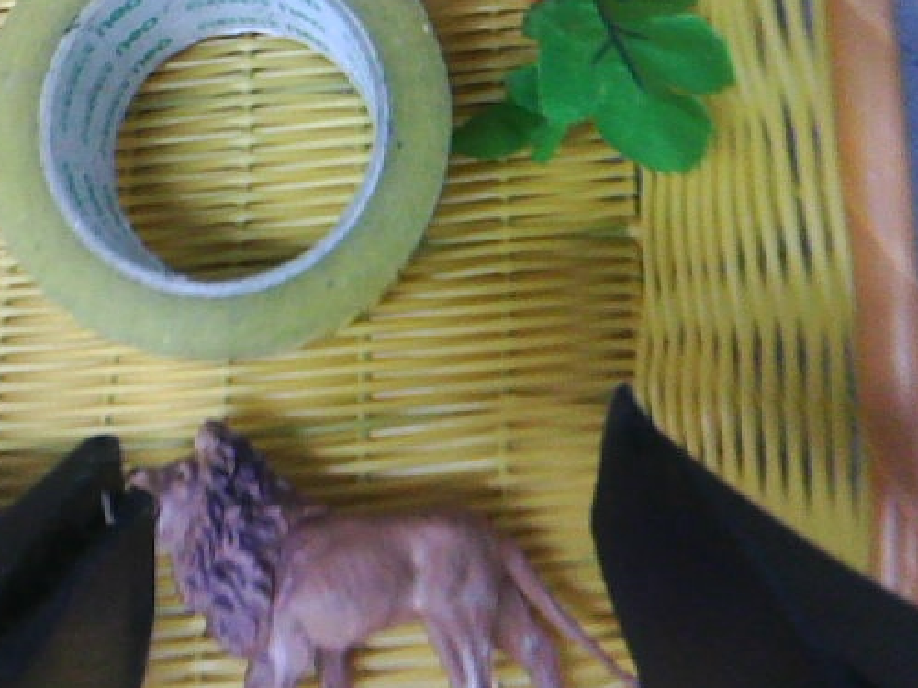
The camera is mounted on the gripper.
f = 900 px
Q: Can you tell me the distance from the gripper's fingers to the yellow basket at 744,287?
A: 0.131 m from the fingertips.
